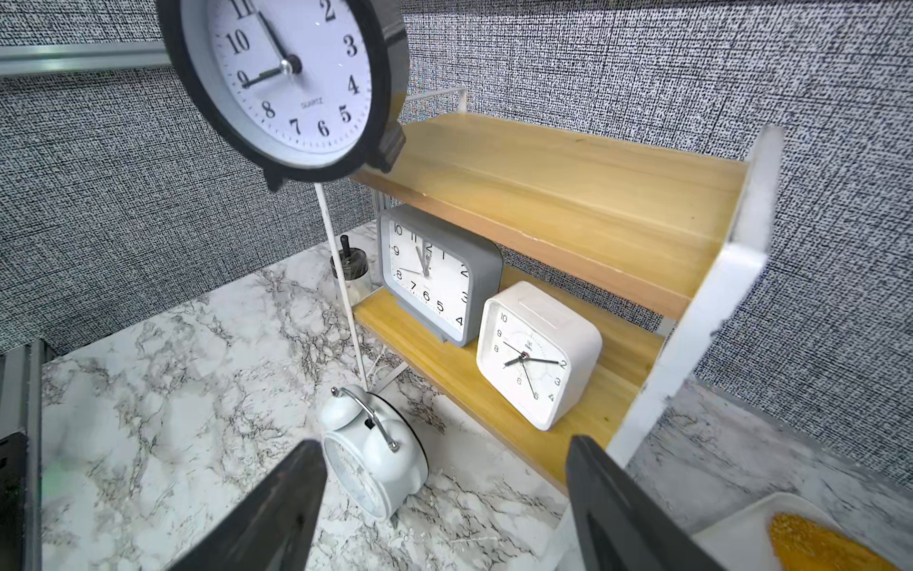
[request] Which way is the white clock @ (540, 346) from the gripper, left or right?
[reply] right
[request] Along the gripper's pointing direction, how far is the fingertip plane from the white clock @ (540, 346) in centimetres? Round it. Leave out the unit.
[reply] 13
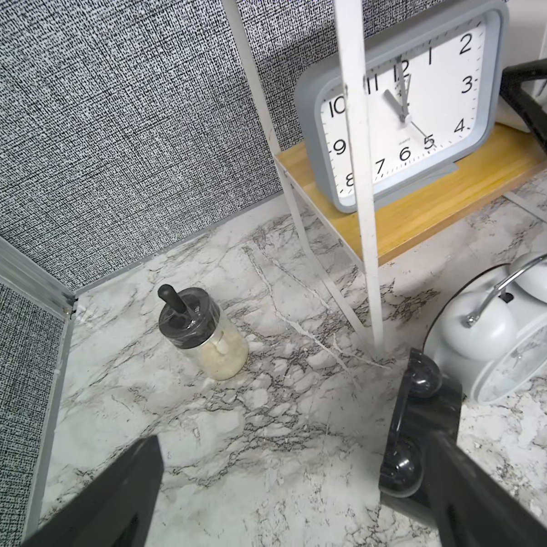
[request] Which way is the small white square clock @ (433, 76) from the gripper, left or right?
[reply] right
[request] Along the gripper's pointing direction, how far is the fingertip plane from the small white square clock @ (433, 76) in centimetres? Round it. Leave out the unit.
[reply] 19
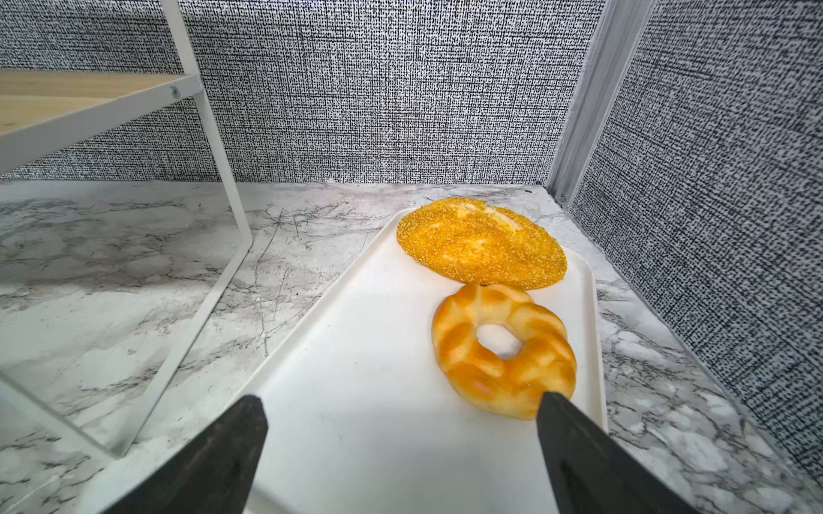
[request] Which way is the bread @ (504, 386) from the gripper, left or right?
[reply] right
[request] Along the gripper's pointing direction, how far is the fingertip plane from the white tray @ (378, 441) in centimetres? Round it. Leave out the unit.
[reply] 5
